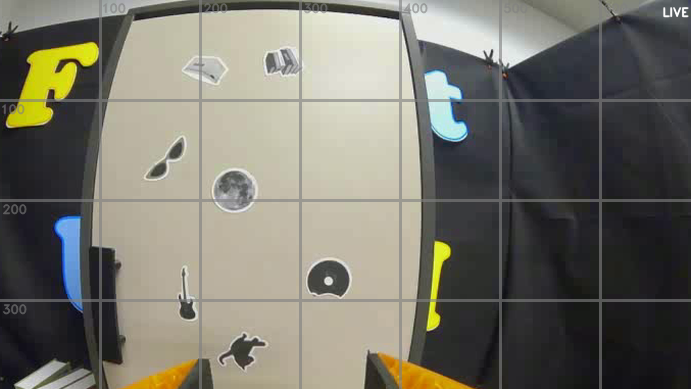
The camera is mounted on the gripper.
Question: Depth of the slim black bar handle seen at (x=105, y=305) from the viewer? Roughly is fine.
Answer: 0.27 meters.

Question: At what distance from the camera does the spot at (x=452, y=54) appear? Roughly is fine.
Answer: 0.90 meters.

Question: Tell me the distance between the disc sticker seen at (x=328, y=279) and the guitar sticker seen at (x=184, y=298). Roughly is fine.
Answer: 0.15 meters.

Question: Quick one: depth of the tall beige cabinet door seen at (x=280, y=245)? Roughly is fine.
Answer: 0.31 meters.

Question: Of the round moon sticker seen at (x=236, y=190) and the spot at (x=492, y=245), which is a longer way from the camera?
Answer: The spot at (x=492, y=245).

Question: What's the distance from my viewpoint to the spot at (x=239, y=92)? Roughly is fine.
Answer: 0.32 meters.

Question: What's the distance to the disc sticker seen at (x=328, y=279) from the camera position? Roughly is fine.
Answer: 0.32 meters.

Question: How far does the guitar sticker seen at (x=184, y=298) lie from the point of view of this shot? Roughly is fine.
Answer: 0.29 meters.

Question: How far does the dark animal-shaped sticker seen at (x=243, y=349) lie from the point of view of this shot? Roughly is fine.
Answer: 0.30 meters.

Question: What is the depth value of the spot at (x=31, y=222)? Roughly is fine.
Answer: 0.52 meters.

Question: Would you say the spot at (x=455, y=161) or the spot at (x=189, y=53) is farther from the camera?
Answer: The spot at (x=455, y=161).

